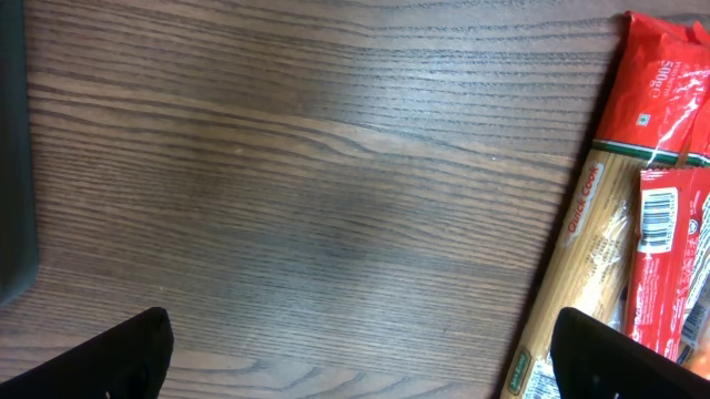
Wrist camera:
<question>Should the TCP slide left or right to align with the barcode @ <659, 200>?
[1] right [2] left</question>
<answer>1</answer>
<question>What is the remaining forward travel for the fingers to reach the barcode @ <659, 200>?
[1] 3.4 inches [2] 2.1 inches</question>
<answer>1</answer>
